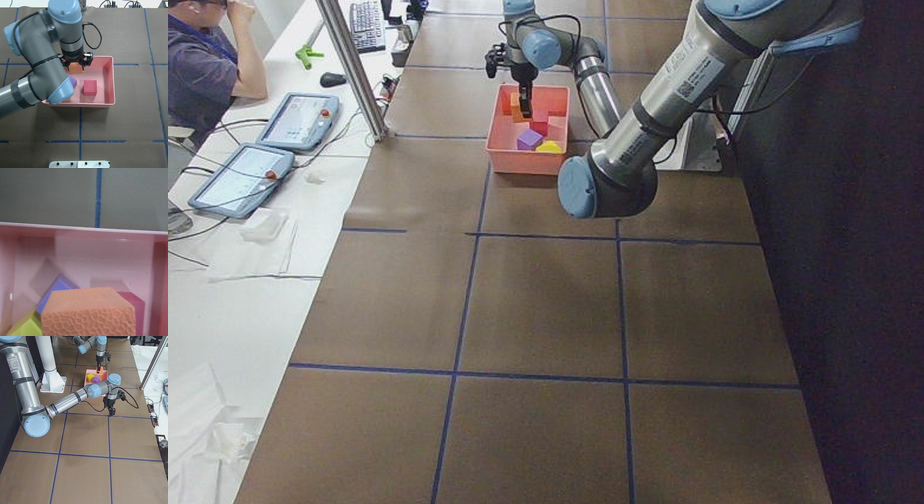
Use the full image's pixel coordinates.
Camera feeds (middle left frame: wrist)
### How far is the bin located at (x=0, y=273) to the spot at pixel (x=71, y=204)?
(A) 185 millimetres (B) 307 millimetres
A

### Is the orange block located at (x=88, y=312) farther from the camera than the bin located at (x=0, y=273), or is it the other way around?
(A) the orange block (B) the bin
B

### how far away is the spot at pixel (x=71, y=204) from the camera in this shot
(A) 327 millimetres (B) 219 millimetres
A

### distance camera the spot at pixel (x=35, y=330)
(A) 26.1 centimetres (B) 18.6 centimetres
A

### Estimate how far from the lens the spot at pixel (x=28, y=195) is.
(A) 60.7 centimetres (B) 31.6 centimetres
B

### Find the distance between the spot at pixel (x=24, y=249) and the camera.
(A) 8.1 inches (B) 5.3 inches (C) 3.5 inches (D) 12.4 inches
D

